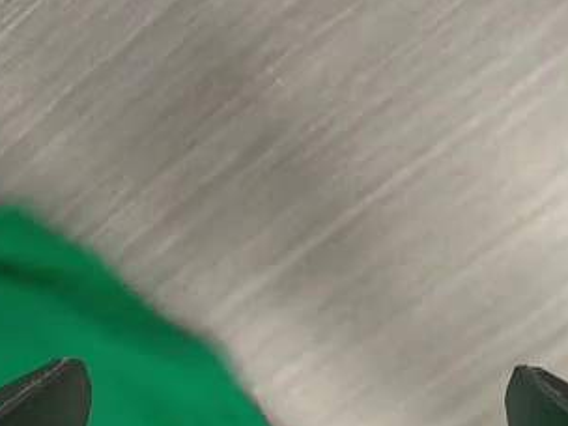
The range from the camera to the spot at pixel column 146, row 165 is 10.8 inches.
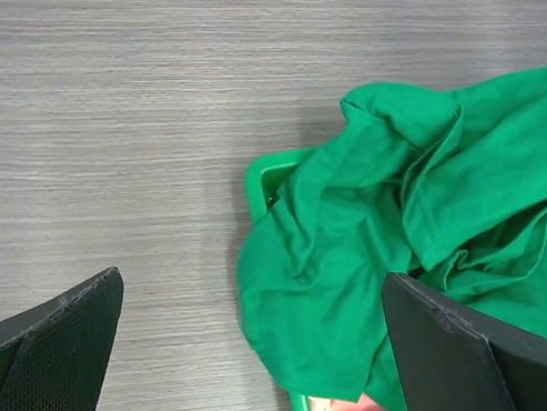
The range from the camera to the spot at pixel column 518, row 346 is 3.2 inches.
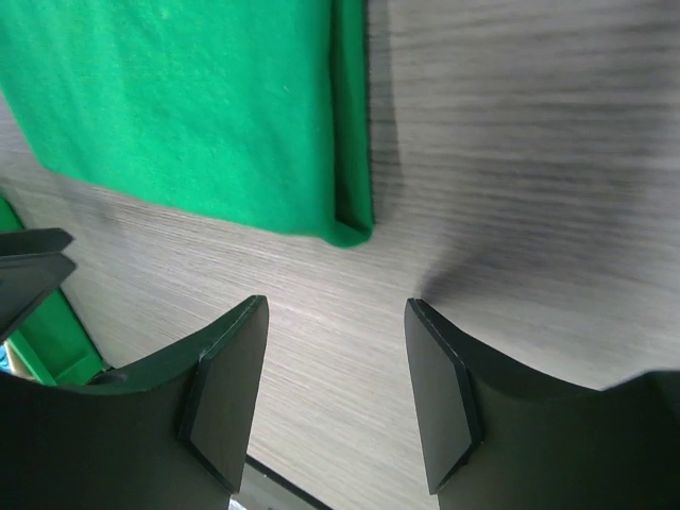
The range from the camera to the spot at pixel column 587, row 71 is 3.5 inches.
